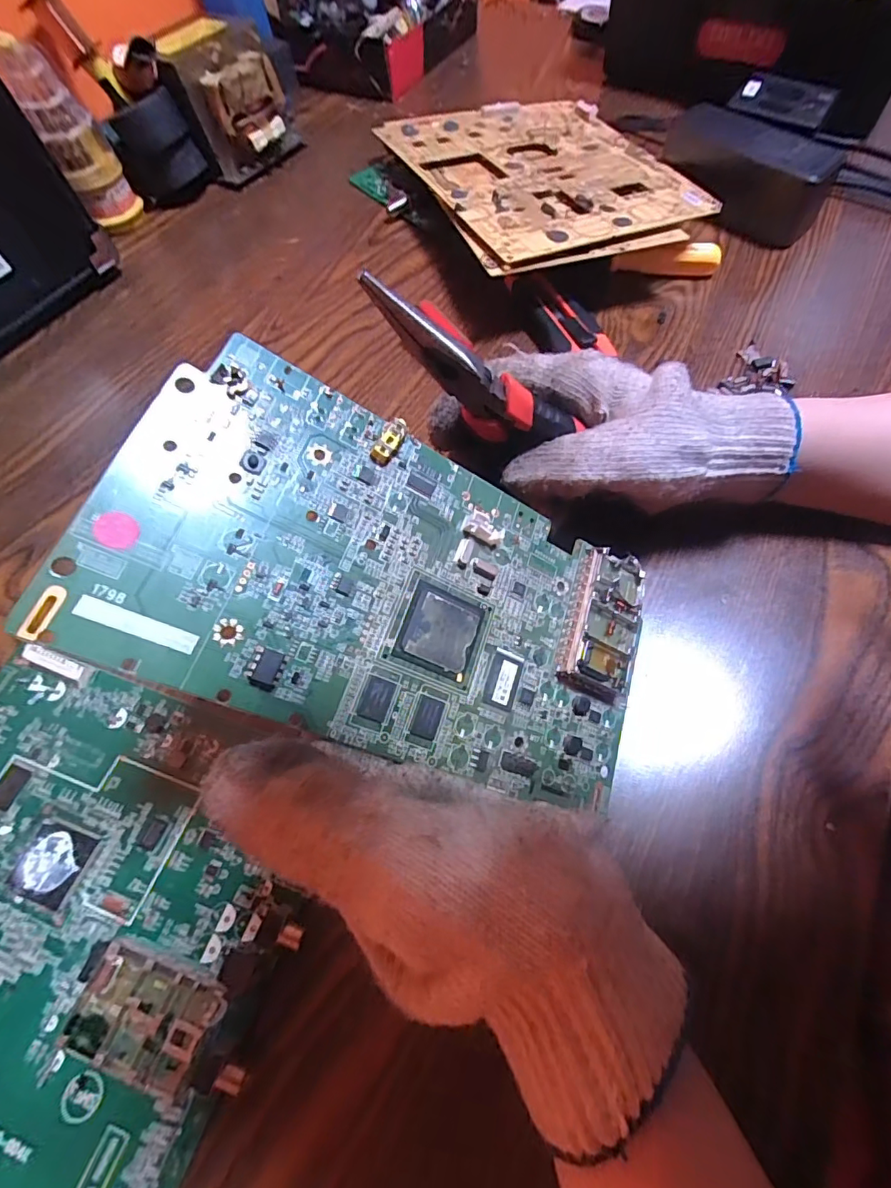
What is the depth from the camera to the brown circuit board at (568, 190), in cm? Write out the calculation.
Edges: (373, 129), (719, 211)
Real size parallel to the image plane ~ 28.9 cm
Size in pixels = sqrt((719 - 373)**2 + (211 - 129)**2) = 356 px
Focal length ~ 510 px
Depth = focal length * real size / size in pixels = 510 * 28.9 / 356 = 41.4 cm
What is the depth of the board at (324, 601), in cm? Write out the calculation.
Edges: (79, 509), (629, 693)
Real size parallel to the image plane ~ 19.3 cm
Size in pixels = sqrt((629 - 79)**2 + (693 - 509)**2) = 580 px
Depth = focal length * real size / size in pixels = 510 * 19.3 / 580 = 17.0 cm
